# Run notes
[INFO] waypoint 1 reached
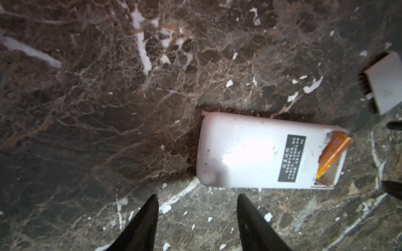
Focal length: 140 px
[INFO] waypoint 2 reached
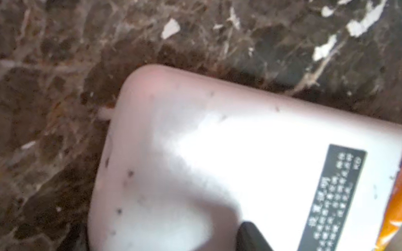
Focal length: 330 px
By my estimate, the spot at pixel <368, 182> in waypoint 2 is 12.4 cm from the camera.
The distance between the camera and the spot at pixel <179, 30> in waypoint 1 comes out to 10.1 cm.
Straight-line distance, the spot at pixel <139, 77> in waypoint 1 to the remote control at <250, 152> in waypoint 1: 9.7 cm.
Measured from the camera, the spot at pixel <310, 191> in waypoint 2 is 11.3 cm away.
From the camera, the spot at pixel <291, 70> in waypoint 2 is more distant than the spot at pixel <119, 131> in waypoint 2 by 3.6 cm.
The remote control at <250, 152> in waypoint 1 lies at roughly 10.6 cm from the camera.
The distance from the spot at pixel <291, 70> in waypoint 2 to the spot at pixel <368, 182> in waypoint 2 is 4.3 cm.
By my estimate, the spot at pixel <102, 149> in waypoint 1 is 10.5 cm from the camera.
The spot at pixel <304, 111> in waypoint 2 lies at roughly 10.4 cm from the camera.
